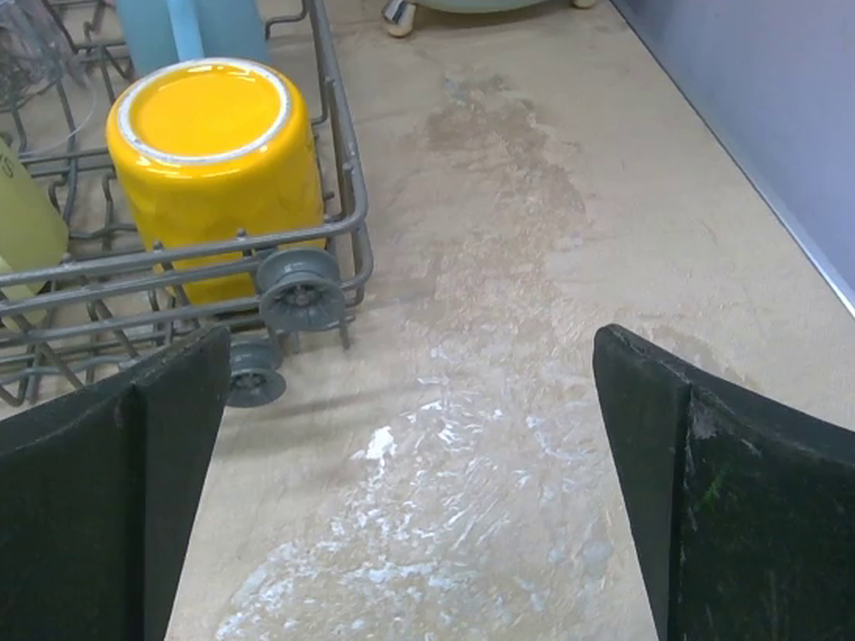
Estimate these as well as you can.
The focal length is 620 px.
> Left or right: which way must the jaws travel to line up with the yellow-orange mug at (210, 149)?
left
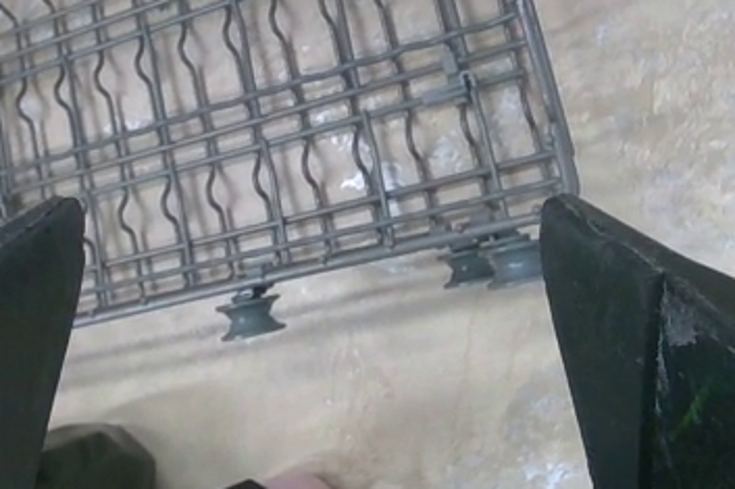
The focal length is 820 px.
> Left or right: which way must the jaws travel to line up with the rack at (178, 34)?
left
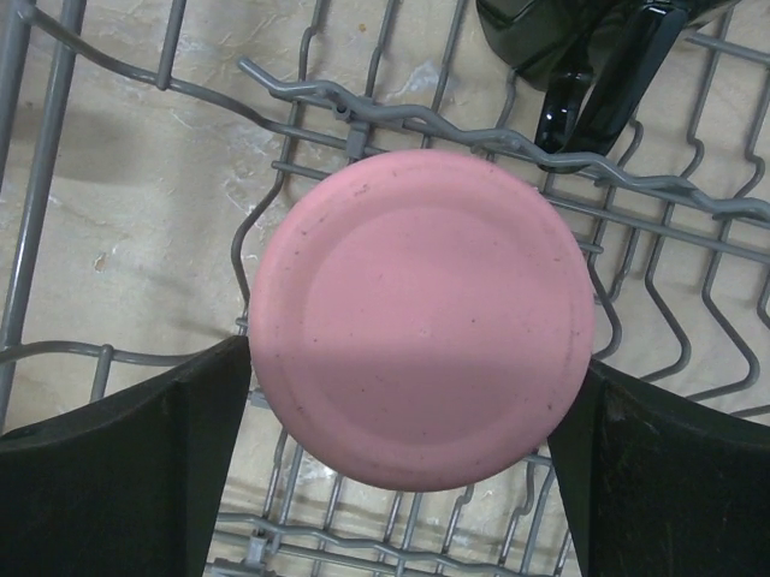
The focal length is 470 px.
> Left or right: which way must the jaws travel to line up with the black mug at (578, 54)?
right
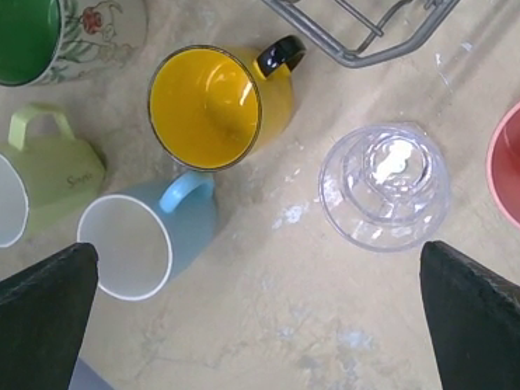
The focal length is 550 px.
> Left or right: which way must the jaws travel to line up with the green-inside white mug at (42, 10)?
left
